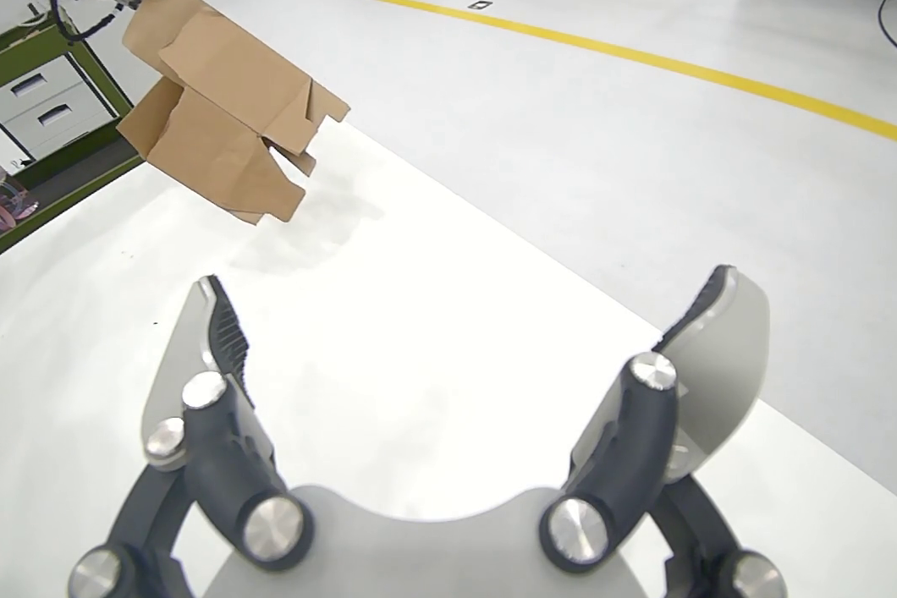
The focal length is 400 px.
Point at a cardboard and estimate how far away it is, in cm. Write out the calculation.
Location: (227, 101)
Endpoints: (171, 175), (262, 43)
Apparent size = √((262 − 171)² + (175 − 43)²) = 160 px
Physical size ≈ 15.3 cm
Distance from the camera = focal length × physical size ÷ apparent size = 400 × 15.3 ÷ 160 = 38.2 cm
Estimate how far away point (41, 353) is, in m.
0.421
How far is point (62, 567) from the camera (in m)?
0.282
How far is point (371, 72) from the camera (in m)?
2.030
